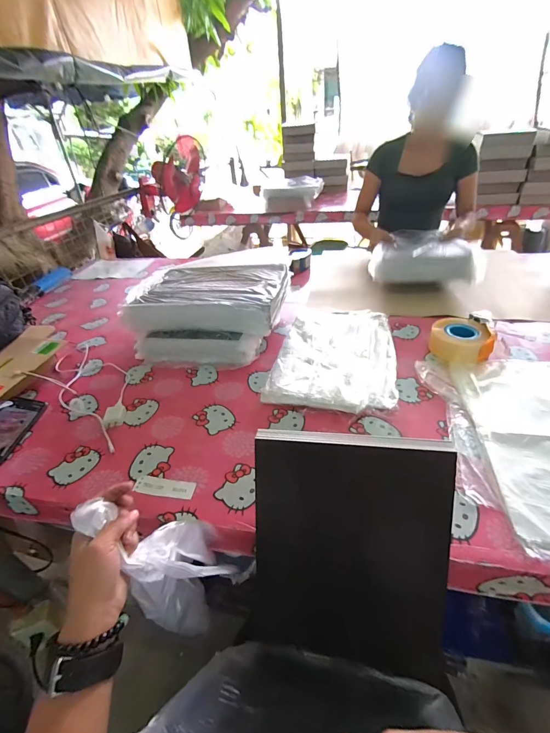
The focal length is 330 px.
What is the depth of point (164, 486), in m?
0.553
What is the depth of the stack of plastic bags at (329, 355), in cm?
78.1
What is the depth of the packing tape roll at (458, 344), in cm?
78.9
